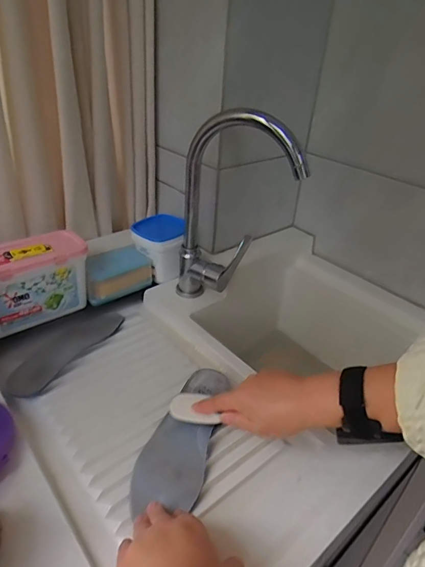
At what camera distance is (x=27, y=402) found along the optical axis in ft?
1.756

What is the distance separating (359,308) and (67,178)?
0.596 m

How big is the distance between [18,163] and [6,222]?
10.1 centimetres

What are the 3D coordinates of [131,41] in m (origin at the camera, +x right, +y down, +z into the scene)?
(-0.140, -0.417, 0.688)

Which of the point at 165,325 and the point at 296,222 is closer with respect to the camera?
the point at 165,325

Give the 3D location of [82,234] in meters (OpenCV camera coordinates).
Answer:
(-0.256, -0.097, 0.786)

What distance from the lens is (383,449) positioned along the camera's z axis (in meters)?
0.464

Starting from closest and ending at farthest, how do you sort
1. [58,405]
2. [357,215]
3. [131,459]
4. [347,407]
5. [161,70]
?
[347,407] < [131,459] < [58,405] < [161,70] < [357,215]

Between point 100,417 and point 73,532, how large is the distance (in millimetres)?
154

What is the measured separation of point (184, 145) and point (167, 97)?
0.310 ft

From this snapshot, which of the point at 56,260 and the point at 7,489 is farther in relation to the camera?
the point at 56,260

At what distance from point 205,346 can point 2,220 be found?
397mm

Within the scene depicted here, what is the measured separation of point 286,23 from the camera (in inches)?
23.78

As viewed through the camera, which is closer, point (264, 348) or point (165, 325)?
point (165, 325)

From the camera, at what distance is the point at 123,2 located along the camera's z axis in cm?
65.4

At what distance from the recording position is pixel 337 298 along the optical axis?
2.610ft

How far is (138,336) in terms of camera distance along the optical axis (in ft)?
2.183

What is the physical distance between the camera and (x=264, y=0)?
1.938ft

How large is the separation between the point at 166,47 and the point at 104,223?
0.342 m

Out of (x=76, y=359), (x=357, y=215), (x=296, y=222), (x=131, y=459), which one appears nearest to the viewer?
(x=131, y=459)

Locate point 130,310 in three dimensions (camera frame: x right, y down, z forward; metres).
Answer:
(-0.154, 0.051, 0.752)

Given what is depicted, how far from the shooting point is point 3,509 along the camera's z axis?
1.326 ft

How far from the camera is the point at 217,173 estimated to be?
698mm
